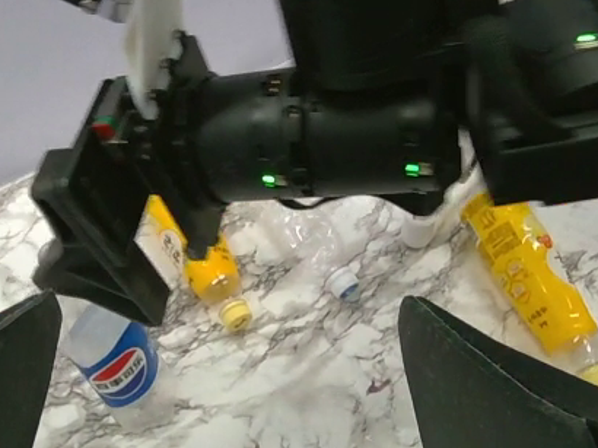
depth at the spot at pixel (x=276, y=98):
22.9 cm
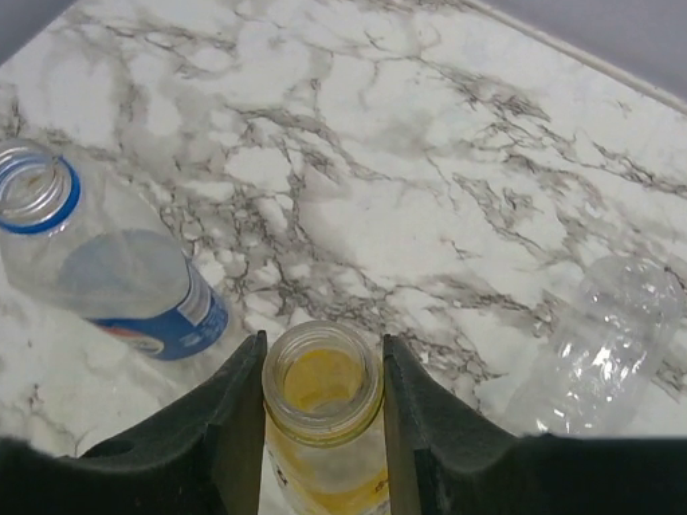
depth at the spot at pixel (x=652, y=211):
41.2 cm
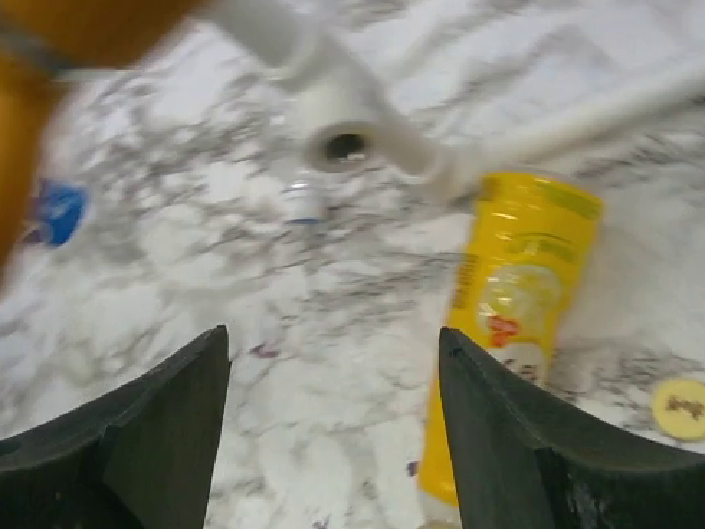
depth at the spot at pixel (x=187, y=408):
11.1 cm
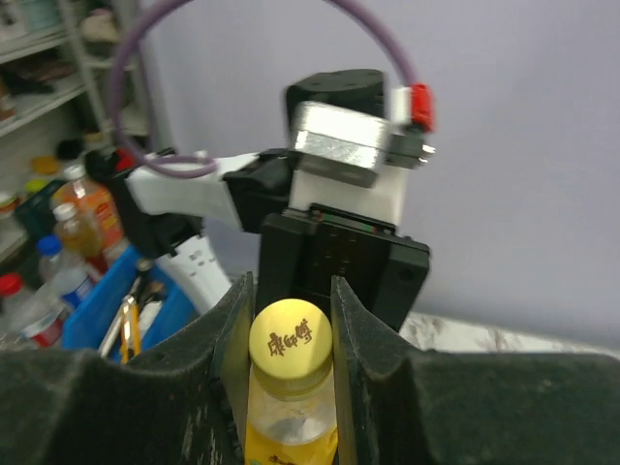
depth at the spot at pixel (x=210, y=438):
6.8 cm
